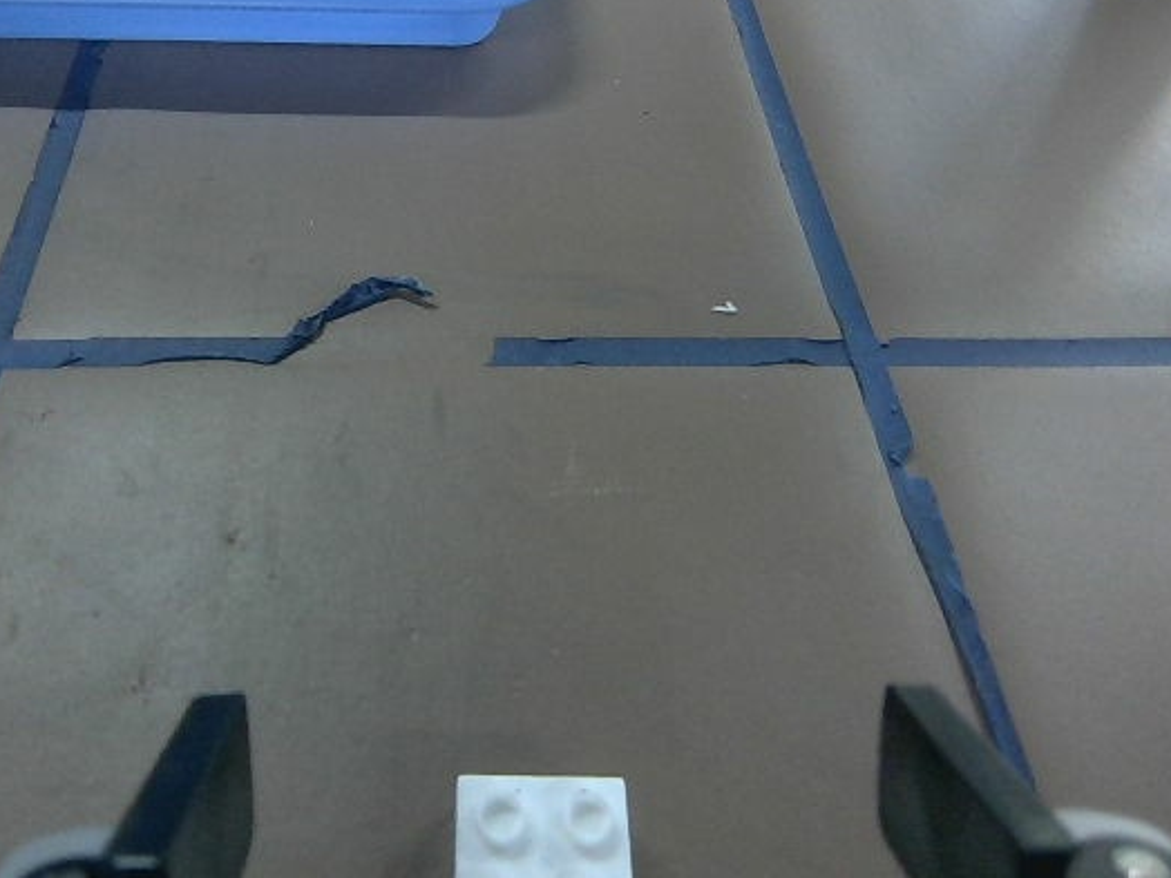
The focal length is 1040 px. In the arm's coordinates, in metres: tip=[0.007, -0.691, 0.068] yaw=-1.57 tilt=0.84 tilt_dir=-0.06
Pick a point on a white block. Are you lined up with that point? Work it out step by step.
White block: at (519, 827)
Going straight down, the gripper lands at: (535, 802)
Error right in the image ~ -0.003 m
Error up in the image ~ -0.005 m
Image right, in the arm's axes = (cos(yaw), sin(yaw)) = (cos(-1.57), sin(-1.57)) = (0.001, -1.000)
Image up, in the arm's axes = (-sin(yaw), cos(yaw)) = (1.000, 0.001)
Move = error right * image right + error up * image up = -0.003 * (0.001, -1.000) + (-0.005) * (1.000, 0.001) = (-0.005, 0.003) m
Target = tip + move = (0.007, -0.691) + (-0.005, 0.003) = (0.002, -0.688) m
Length of the move = sqrt((-0.005)**2 + 0.003**2) = 0.006 m
Lined up (within 0.02 m)? 0.006 < 0.02, so yes
